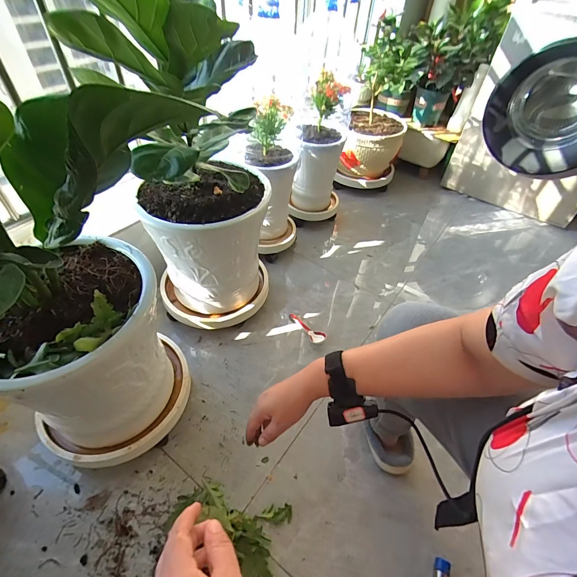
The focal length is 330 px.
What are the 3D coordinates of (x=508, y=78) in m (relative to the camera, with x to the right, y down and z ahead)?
(0.776, -0.743, 1.167)

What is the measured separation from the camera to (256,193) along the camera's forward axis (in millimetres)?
829

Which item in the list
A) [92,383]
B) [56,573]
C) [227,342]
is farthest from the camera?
[227,342]

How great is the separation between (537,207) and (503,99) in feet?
1.634

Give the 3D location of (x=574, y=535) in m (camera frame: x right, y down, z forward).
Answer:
(0.160, 0.138, 0.184)

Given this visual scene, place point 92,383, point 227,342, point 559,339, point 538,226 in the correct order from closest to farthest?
1. point 559,339
2. point 92,383
3. point 227,342
4. point 538,226

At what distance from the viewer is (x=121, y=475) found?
0.753 meters

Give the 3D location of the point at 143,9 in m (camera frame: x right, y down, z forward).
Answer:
(-0.239, -0.459, 0.543)

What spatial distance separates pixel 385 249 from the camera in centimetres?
132.7

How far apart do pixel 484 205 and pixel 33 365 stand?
1.725 meters

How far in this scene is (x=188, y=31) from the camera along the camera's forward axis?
1.895 ft

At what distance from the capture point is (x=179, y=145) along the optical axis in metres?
0.759

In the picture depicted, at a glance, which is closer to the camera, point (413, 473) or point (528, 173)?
point (413, 473)

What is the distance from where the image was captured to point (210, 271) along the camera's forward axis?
866 mm

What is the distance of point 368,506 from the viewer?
0.748 meters

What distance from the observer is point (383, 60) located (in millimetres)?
1205

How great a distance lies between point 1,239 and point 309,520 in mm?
773

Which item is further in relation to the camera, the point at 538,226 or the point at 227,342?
the point at 538,226

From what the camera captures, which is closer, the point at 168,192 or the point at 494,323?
the point at 494,323

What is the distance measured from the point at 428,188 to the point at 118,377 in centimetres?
158.3

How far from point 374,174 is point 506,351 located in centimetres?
135.0

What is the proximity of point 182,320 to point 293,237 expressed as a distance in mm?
524

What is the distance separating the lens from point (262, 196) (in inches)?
32.71
